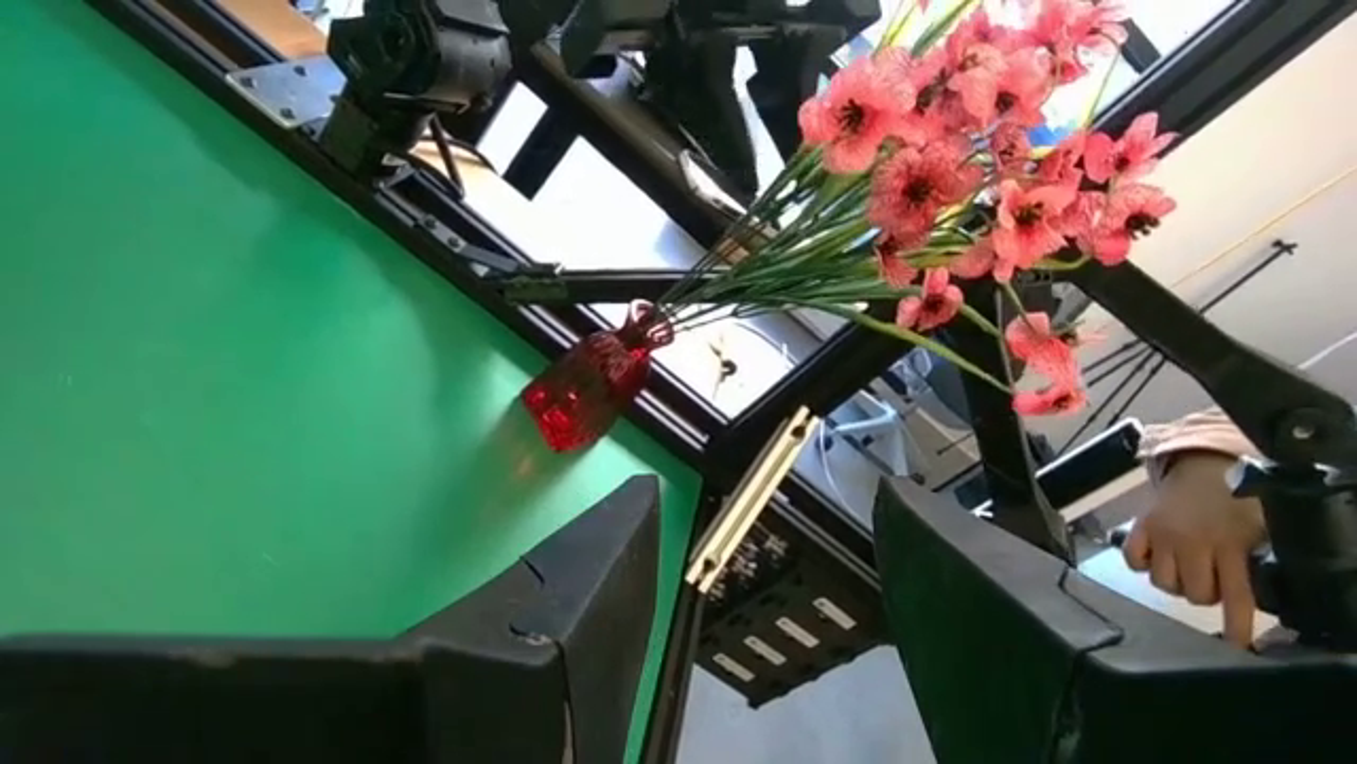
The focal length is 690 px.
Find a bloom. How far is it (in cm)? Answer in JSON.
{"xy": [1118, 160], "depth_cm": 25.1}
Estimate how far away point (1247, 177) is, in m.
2.664
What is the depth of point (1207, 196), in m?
2.739
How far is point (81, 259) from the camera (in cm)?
33.6
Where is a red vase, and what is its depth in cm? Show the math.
Position in the image: (582, 393)
Edges: (539, 430), (670, 325)
Size in pixels = √((670 - 539)² + (430 - 325)²) = 168 px
Real size ≈ 11.6 cm
Depth = focal length · real size / size in pixels = 690 · 11.6 / 168 = 47.6 cm
